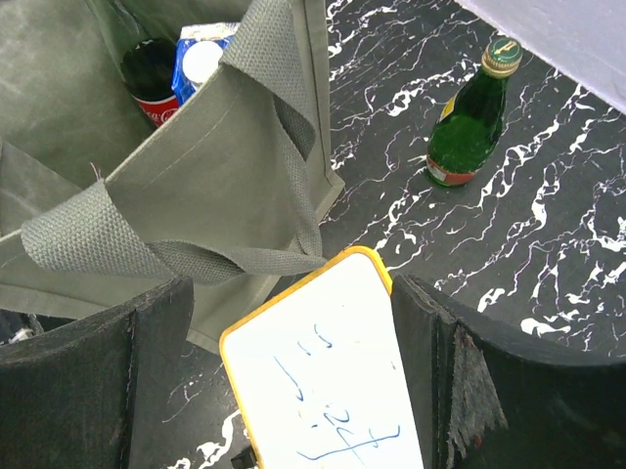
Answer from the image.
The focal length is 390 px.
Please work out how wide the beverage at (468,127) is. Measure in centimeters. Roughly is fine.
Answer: It measures about 5 cm.
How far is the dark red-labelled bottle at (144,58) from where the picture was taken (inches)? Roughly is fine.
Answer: Approximately 13 in.
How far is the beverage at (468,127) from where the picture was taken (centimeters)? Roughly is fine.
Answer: It's 36 cm away.
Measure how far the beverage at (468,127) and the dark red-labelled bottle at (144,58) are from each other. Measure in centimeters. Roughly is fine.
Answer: The distance is about 29 cm.
